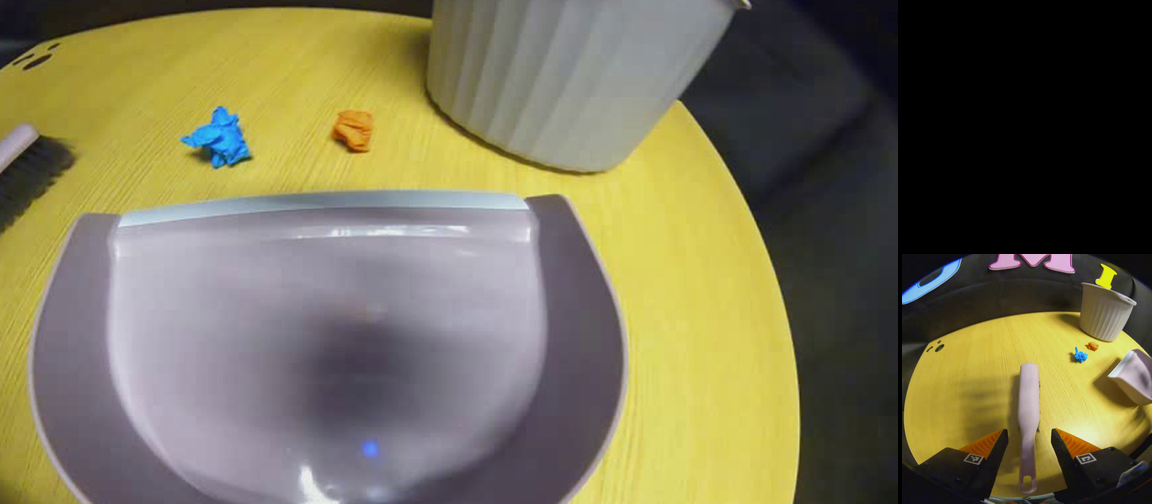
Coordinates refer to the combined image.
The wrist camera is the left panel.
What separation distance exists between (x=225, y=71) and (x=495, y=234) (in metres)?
0.336

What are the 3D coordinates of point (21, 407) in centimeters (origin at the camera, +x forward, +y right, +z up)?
(12.9, -23.1, -8.3)

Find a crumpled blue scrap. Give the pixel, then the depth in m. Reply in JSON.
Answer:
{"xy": [217, 139], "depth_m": 0.245}

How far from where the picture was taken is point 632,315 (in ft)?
0.858

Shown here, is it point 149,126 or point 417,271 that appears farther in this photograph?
point 149,126

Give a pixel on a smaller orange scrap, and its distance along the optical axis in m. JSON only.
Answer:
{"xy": [352, 130], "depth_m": 0.281}

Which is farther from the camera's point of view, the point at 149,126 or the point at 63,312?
the point at 149,126

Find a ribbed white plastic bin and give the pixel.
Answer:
(558,37)

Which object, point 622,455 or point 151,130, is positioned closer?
point 622,455

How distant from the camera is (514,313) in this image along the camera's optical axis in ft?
0.571

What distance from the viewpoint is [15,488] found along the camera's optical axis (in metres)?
0.098

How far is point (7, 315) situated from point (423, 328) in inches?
10.27

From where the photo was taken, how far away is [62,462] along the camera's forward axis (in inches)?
2.73

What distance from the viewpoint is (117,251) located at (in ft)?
0.494

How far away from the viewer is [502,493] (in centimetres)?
11.9

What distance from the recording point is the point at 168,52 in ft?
1.191

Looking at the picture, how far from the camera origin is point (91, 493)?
2.72 inches

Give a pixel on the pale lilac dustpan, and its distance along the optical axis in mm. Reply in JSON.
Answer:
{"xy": [324, 356], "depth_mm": 151}

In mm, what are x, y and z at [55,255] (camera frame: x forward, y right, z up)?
(193, -250, 16)

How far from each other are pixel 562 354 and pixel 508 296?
0.116 feet
